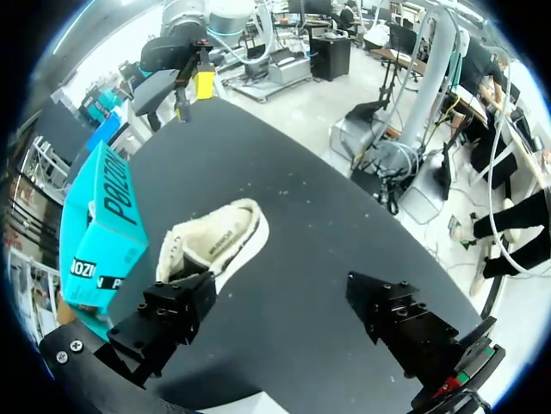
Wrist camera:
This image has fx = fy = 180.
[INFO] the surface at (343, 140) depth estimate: 97.7cm.
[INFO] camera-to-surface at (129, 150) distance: 117.0cm.
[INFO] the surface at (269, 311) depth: 24.8cm.
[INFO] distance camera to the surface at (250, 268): 27.9cm.
